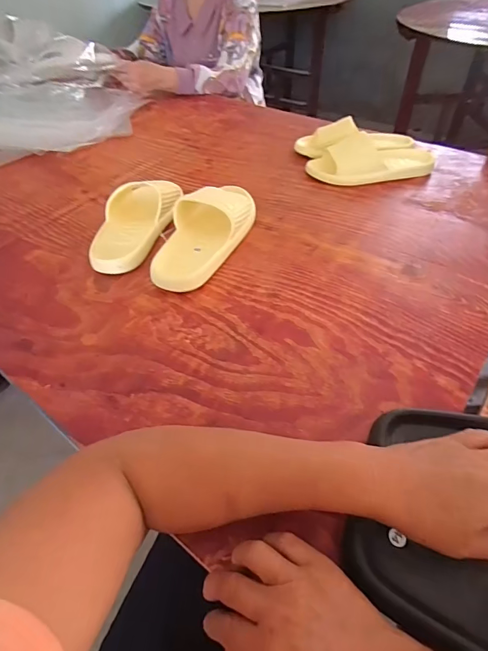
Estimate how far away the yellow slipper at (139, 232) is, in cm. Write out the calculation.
Edge pixels: (152, 180), (110, 275)
Physical size across the line of sight ≈ 16.4 cm
Size in pixels = √((152 - 110)² + (275 - 180)²) = 104 px
Focal length ≈ 390 px
Distance from the camera = focal length × physical size / size in pixels = 390 × 16.4 / 104 = 61.5 cm
